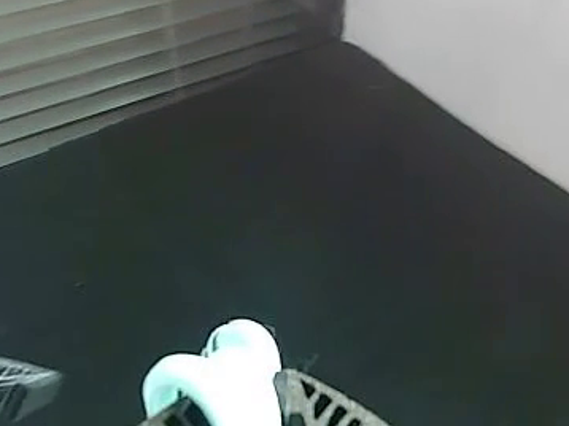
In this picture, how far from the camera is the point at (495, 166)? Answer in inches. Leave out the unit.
25.6
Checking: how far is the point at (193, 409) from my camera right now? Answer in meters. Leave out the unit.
0.118
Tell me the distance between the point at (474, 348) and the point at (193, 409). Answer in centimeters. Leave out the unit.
40.6
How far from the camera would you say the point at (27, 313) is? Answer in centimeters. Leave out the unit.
50.4
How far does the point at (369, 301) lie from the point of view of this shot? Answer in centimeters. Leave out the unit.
52.3
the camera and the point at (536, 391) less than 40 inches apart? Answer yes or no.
yes
